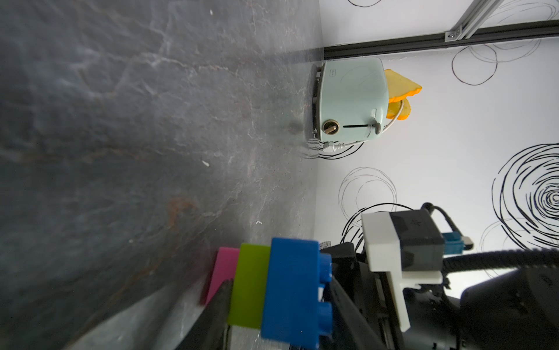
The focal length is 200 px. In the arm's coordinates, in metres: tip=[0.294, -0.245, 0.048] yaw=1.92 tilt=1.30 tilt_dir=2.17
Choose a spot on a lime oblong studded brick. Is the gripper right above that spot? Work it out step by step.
Lime oblong studded brick: at (251, 274)
Spot straight below the gripper: (205, 271)
Offset right in the picture ≈ -0.013 m, after correcting for the viewing angle (in raw pixels, the point is right of the landing spot)
Offset up in the picture ≈ 0.016 m
Picture right, in the arm's axes = (cos(yaw), sin(yaw)) = (cos(1.92), sin(1.92)) = (-0.342, 0.940)
Picture up, in the arm's axes = (-sin(yaw), cos(yaw)) = (-0.940, -0.342)
Move = offset right × picture right + offset up × picture up = -0.013 × (-0.342, 0.940) + 0.016 × (-0.940, -0.342) = (-0.011, -0.018) m
Target = tip + move = (0.294, -0.245) + (-0.011, -0.018) = (0.283, -0.263) m
Distance to move = √((-0.011)² + (-0.018)²) = 0.021 m
Lined up (within 0.02 m)? 0.021 ≥ 0.02, so no
